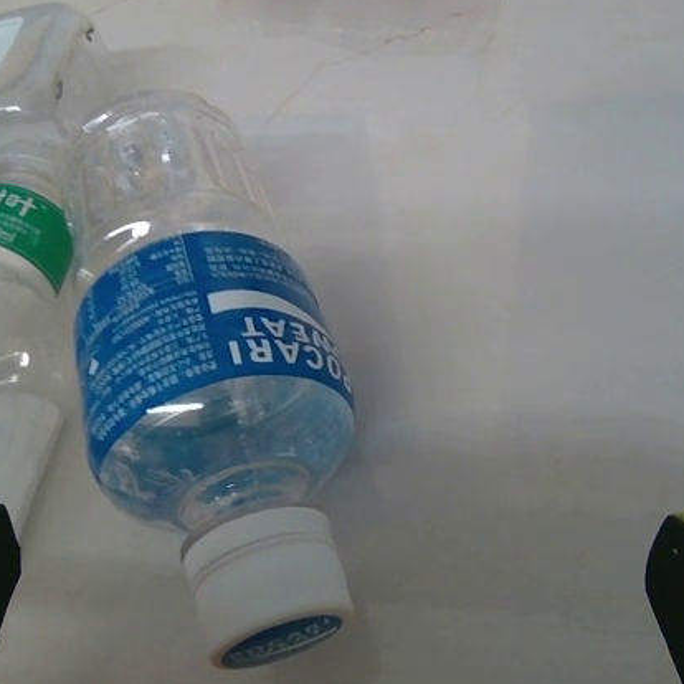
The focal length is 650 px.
1. Estimate the gripper-frame move that brings the fingertips to the green-label bottle seen at (12, 235).
A. right by 9.8 centimeters; up by 0.3 centimeters; forward by 11.9 centimeters B. left by 9.8 centimeters; up by 0.3 centimeters; forward by 11.9 centimeters
B. left by 9.8 centimeters; up by 0.3 centimeters; forward by 11.9 centimeters
